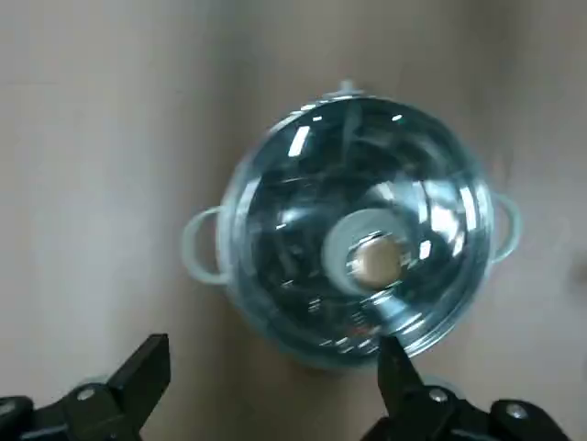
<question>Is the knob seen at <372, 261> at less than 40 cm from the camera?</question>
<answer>Yes.</answer>
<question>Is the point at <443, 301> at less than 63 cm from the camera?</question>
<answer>Yes.</answer>
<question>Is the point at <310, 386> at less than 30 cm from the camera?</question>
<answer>No.</answer>
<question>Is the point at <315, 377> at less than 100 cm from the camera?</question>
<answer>Yes.</answer>
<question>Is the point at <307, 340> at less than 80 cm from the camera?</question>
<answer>Yes.</answer>
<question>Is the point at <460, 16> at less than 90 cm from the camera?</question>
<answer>Yes.</answer>
